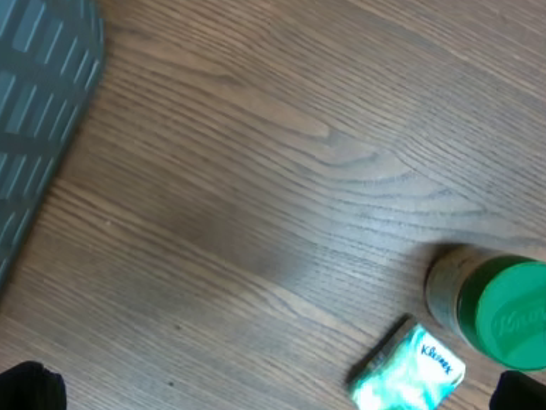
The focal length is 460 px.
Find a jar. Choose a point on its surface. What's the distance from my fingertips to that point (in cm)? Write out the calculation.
Where the fingertips would meet: at (267, 391), depth ≈ 9.5 cm
Jar: at (504, 299), depth ≈ 26.3 cm
Ahead = object depth - fingertip depth = 26.3 - 9.5 = 16.8 cm
Right of the fingertips ≈ 13.5 cm
Down from the fingertips ≈ 0.7 cm
Total distance = √(ahead² + right² + down²) = √(16.8² + 13.5² + 0.7²) = 21.6 cm
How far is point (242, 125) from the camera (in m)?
0.337
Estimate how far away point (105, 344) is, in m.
0.347
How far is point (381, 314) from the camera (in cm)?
34.8
